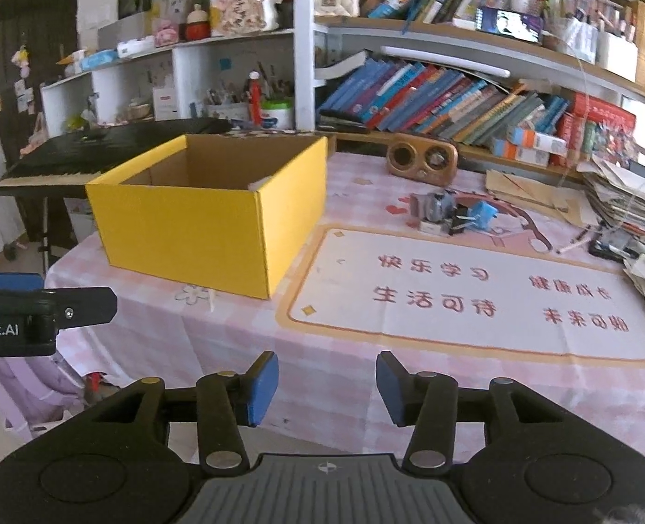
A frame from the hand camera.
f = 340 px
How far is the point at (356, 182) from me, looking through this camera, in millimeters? It's roughly 624 mm from the lens.
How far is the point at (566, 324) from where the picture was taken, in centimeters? It's 31.1 cm away.
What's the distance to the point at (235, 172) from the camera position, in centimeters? Roughly 50.7 cm.
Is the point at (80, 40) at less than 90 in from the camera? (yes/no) Yes
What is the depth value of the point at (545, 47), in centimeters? The camera is 53.7 cm from the point at (545, 47).
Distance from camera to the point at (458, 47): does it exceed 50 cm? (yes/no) Yes
